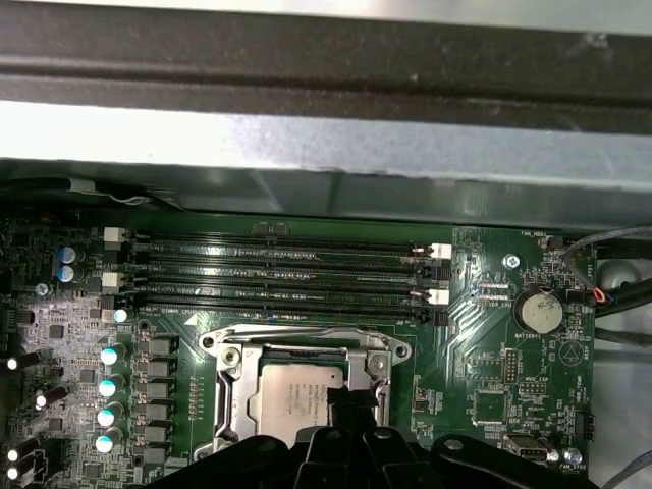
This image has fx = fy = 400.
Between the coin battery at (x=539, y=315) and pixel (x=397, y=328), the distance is 6.8cm.
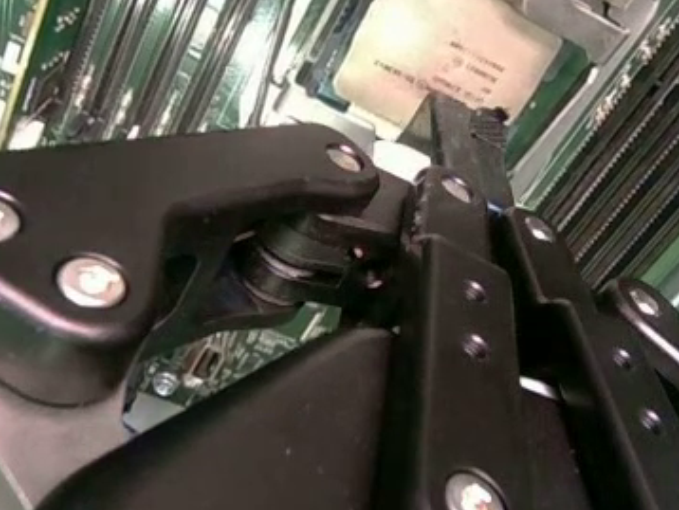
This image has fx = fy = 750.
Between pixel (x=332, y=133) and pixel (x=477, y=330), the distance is 4.5cm.
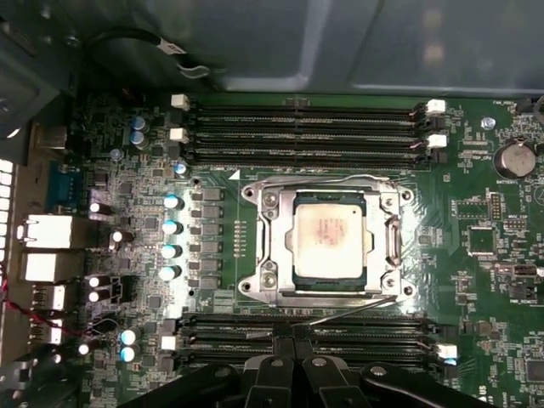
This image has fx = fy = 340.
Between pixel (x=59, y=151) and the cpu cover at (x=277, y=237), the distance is 13.5cm.
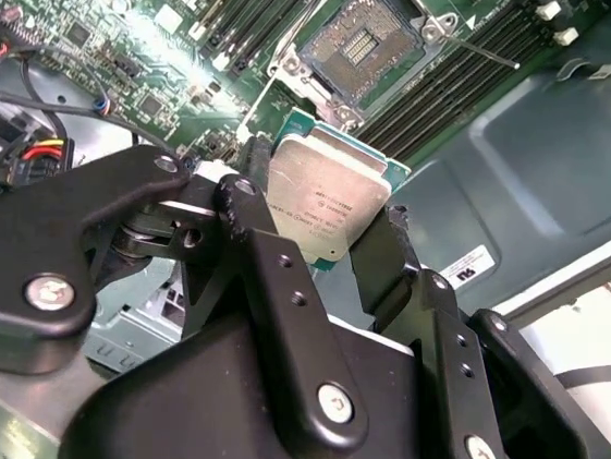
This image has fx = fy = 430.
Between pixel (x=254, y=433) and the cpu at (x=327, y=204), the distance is 9.6cm.
